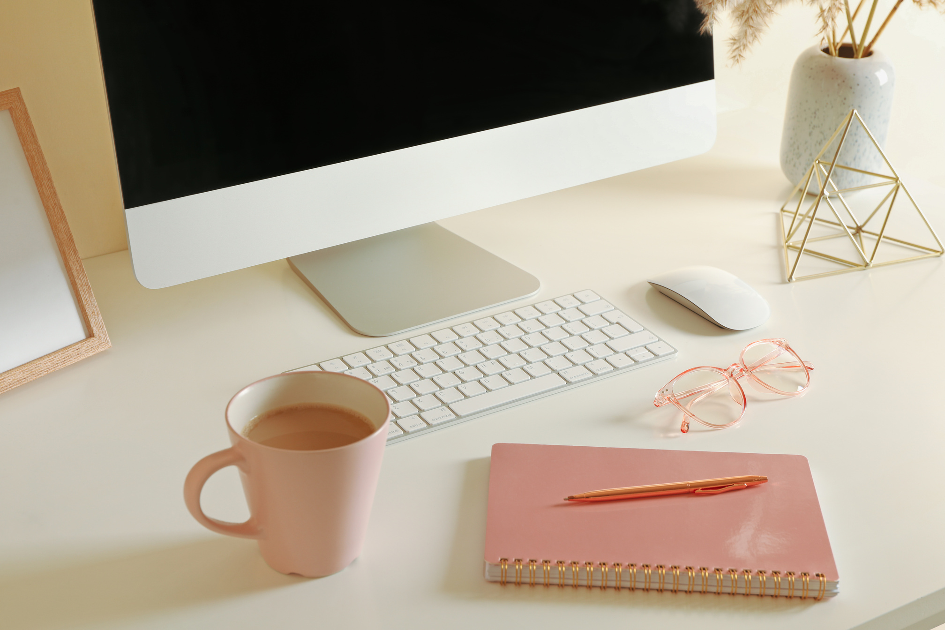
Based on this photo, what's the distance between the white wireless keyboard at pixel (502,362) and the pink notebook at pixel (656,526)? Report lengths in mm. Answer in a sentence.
A string stretched from the white wireless keyboard at pixel (502,362) to the pink notebook at pixel (656,526) would measure 194 millimeters.
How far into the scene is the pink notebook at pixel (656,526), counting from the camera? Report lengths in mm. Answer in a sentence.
The pink notebook at pixel (656,526) appears at a camera distance of 700 millimeters.
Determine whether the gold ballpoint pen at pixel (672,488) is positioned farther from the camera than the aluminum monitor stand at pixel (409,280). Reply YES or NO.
NO
